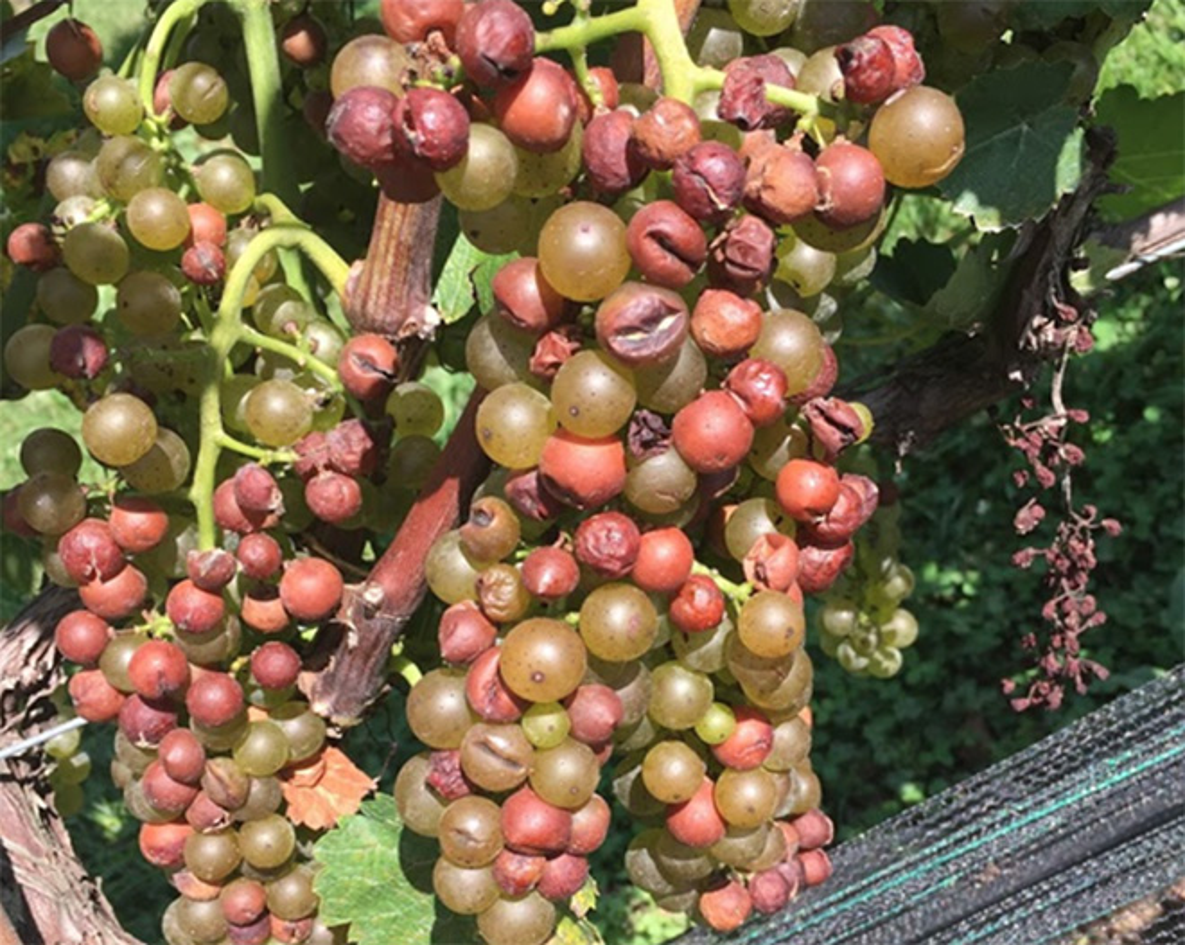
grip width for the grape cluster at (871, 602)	2.4 cm
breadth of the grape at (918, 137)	1.6 cm
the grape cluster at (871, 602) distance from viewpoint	56.6 cm
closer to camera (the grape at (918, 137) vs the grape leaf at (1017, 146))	the grape
